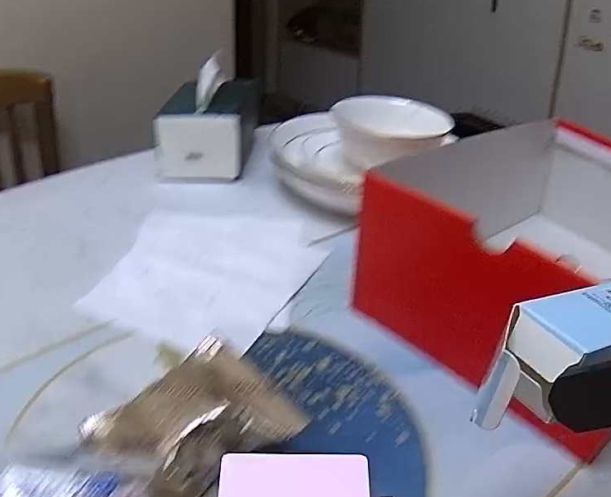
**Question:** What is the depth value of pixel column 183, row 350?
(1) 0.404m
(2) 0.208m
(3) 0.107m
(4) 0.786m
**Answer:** 1

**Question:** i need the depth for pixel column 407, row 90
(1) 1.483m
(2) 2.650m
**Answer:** 2

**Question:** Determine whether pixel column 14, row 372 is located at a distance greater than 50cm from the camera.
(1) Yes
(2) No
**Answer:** 2

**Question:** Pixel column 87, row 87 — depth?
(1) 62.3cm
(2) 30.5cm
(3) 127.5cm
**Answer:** 3

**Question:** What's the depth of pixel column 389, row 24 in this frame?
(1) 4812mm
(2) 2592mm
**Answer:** 2

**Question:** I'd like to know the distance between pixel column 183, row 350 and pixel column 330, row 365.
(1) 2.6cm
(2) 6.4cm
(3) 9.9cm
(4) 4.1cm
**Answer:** 3

